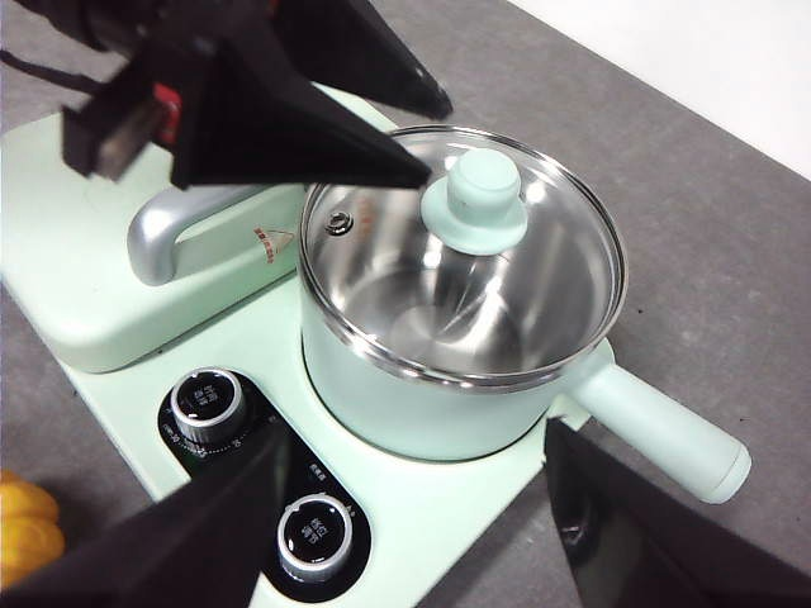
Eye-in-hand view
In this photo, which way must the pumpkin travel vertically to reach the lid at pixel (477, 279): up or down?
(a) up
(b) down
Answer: a
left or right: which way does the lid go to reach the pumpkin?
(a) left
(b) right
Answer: a
